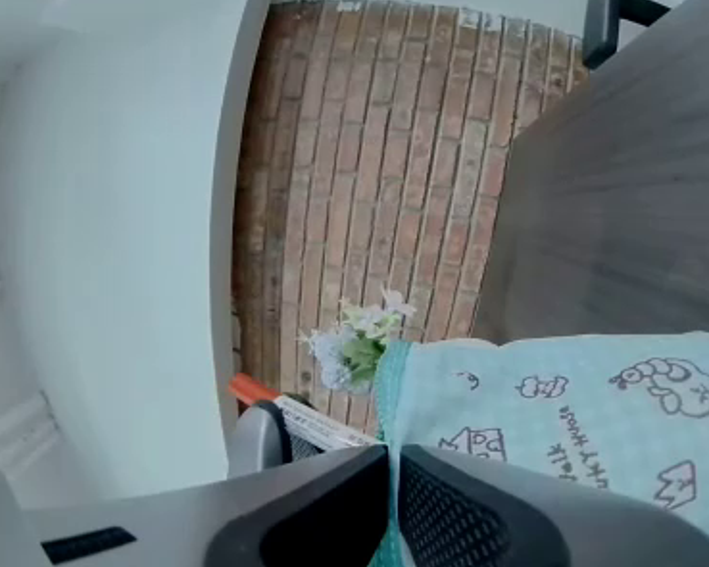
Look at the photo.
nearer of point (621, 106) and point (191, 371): point (621, 106)
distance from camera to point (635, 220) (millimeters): 171
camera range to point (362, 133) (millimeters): 673
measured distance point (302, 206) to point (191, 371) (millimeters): 567
